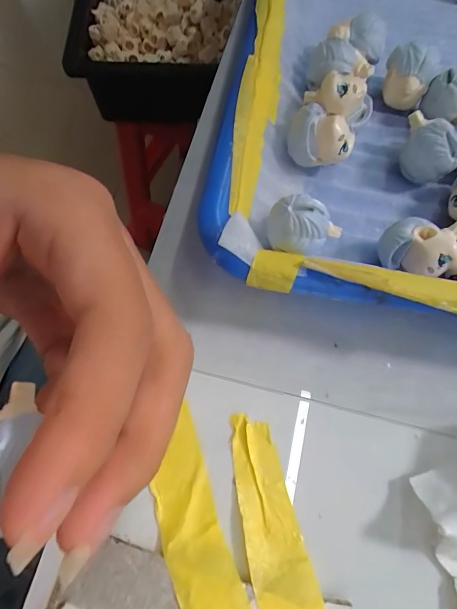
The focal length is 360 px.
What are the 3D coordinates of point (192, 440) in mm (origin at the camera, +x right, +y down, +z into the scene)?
(-13, 49, 128)

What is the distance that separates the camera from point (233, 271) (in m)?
0.12

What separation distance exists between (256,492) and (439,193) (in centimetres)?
15.2

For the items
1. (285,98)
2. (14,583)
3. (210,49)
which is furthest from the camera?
(210,49)

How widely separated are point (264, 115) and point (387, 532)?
0.17 m

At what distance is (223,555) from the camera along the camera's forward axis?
116 mm

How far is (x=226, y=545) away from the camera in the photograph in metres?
0.12

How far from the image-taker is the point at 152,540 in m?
0.12

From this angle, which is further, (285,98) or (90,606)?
(285,98)

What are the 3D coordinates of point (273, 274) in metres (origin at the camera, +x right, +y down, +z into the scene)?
(0.015, -0.010, 0.120)

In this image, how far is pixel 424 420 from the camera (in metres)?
0.14

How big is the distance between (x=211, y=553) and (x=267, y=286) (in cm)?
8.9

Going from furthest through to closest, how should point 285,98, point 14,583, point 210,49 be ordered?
point 210,49, point 14,583, point 285,98

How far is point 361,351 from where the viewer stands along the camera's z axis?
0.471ft

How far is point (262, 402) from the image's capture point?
13.5cm

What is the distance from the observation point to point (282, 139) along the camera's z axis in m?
0.16

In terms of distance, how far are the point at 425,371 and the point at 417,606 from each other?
0.255ft

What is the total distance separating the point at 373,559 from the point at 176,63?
19.44 inches

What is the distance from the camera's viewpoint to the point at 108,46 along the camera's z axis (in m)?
0.44

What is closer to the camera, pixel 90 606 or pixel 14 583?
pixel 90 606

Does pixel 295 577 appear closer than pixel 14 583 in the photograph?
Yes

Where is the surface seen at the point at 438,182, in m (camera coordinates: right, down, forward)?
(0.096, -0.056, 0.163)

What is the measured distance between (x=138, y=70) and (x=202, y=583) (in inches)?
18.82
